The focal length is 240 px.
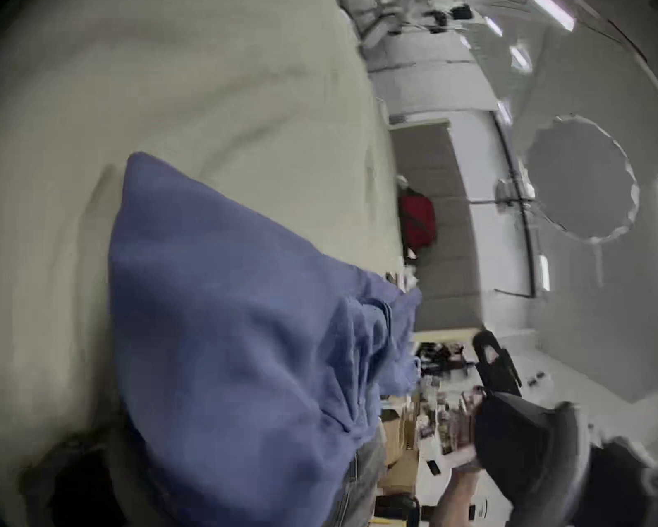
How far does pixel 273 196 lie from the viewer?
0.454 ft

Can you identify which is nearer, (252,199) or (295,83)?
(252,199)

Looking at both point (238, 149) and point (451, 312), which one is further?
point (451, 312)

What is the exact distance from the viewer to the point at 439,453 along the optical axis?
0.880ft

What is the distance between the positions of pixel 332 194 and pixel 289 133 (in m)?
0.089

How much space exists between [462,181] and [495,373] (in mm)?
1028

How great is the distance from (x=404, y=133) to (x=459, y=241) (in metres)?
0.690

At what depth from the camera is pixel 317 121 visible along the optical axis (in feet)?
0.690

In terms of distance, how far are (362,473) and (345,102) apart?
0.573m

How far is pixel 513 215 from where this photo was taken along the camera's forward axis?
5016 mm

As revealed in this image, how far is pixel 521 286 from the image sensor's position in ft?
15.042

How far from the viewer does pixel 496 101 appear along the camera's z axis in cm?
188.2

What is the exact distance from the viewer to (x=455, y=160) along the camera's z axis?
3.390 ft

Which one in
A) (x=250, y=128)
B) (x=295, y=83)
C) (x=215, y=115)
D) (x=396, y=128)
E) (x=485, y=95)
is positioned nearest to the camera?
(x=215, y=115)

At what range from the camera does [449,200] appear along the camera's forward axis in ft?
3.332

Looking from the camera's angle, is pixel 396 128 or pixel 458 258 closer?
pixel 458 258

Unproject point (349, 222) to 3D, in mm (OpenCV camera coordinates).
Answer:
(24, -50, 287)

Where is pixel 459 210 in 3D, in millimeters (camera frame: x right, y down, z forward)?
(616, -265, 993)

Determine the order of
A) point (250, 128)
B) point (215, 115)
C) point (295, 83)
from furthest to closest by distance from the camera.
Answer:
point (295, 83)
point (250, 128)
point (215, 115)

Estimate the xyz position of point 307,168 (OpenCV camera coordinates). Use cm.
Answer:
(-1.9, -7.9, 18.5)

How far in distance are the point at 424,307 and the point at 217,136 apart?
104.3 cm

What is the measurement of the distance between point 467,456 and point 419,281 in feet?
2.703

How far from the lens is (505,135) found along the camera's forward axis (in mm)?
5269
